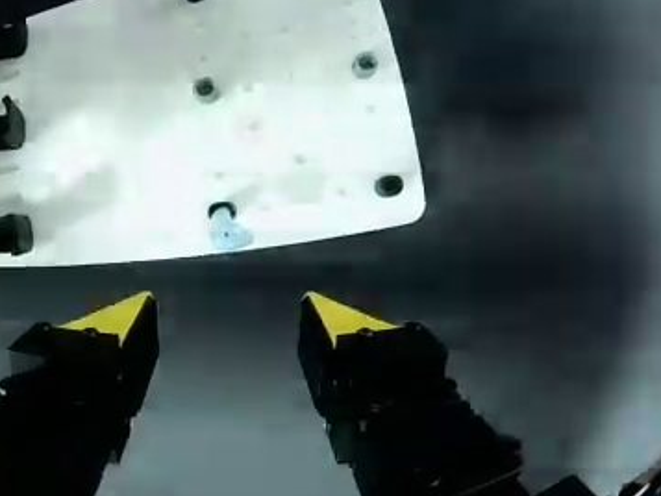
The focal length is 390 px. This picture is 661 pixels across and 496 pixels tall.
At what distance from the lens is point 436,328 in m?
0.21

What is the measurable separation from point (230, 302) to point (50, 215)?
0.11 meters

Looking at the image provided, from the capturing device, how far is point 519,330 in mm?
218

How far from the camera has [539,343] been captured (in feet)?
0.73

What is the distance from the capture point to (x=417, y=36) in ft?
0.63

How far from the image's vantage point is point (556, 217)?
0.21 m

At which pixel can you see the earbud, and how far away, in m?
(224, 224), 0.166 m

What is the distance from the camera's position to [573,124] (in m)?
0.21

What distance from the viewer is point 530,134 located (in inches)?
8.14

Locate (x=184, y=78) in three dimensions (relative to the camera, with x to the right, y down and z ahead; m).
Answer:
(-0.073, -0.085, 0.175)

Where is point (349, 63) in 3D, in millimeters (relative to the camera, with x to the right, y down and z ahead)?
(12, -92, 184)

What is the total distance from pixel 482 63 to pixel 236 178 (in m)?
0.15

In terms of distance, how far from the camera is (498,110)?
20.3cm

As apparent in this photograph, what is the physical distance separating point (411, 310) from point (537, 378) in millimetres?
113

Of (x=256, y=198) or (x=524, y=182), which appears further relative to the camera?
(x=524, y=182)

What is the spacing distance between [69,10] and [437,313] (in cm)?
27.7

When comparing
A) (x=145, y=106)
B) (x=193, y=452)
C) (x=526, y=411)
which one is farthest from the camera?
(x=526, y=411)

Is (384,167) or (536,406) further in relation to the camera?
(536,406)
